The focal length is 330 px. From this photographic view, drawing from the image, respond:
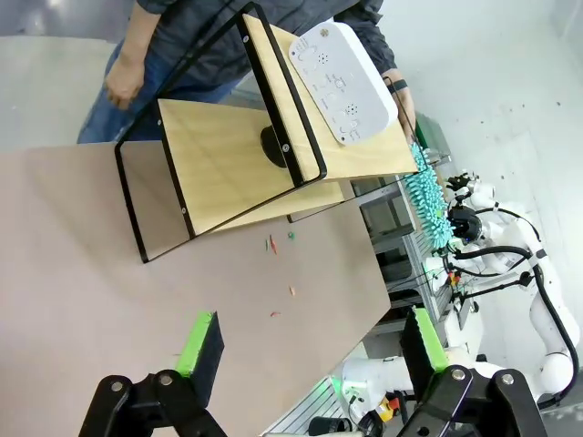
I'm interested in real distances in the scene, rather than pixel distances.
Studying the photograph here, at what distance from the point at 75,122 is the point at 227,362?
1401 mm

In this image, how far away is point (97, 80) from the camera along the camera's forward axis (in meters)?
1.44

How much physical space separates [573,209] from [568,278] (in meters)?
0.76

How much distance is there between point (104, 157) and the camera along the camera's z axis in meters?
0.49

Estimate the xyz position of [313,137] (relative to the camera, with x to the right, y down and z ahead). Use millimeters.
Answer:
(20, -77, 290)

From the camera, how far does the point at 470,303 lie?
2.55 metres

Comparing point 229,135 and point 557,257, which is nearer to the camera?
point 229,135

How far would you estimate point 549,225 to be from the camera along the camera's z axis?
2801 mm

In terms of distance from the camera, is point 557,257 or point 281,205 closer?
point 281,205

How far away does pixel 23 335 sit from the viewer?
318 mm

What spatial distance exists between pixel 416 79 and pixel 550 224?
89.94 inches

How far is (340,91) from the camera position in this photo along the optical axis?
334 millimetres

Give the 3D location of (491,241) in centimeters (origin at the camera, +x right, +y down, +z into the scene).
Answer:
(58.3, 5.3, 84.5)

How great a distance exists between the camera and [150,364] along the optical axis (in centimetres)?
45.2

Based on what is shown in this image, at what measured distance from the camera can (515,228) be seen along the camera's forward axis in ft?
2.63

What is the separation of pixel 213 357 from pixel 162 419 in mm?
36
